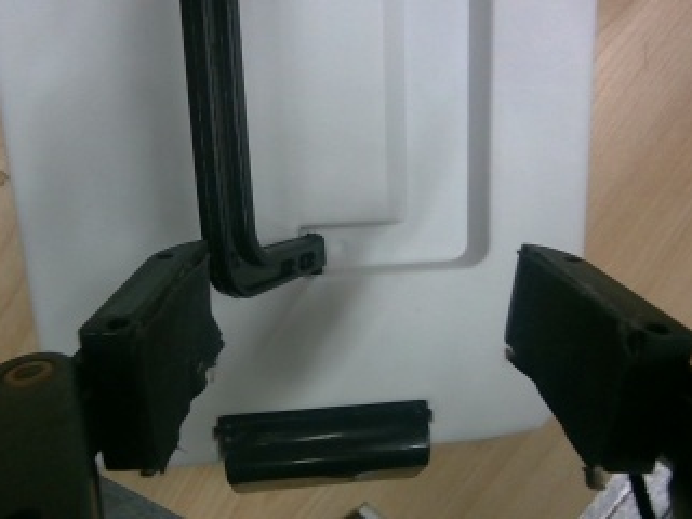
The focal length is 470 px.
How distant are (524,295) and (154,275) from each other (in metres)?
0.072

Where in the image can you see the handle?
(217, 141)

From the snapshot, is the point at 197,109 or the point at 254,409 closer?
the point at 197,109

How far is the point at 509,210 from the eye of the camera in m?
0.151

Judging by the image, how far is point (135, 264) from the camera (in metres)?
0.143

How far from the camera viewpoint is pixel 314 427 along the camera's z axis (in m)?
0.151

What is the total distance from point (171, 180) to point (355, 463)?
0.350ft

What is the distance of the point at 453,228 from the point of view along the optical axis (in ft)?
0.500

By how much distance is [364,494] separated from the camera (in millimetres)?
186

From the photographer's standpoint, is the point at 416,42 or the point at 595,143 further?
the point at 595,143

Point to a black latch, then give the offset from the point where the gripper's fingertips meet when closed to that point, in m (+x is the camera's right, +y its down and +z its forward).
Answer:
[325, 444], offset (-0.009, 0.052, 0.036)

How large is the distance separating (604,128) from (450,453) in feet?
0.444

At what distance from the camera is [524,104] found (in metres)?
0.146

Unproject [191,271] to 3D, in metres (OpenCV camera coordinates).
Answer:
(-0.028, 0.002, 0.084)

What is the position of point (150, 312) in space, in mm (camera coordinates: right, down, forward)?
(-30, 8, 70)

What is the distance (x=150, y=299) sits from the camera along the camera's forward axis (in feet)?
0.238

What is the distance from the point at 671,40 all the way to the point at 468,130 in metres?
0.090

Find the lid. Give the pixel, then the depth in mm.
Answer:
(347, 130), 143 mm

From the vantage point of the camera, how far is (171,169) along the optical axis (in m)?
0.139

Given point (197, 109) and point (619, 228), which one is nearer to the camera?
point (197, 109)
